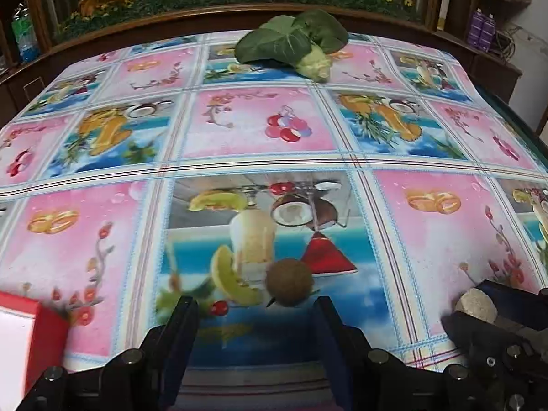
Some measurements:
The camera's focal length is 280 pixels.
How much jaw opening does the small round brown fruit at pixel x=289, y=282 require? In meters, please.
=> 0.026
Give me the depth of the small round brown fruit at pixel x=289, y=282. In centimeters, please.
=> 14.4
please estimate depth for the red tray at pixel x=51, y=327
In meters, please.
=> 0.109
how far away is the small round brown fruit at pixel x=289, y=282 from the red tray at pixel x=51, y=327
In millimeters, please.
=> 128
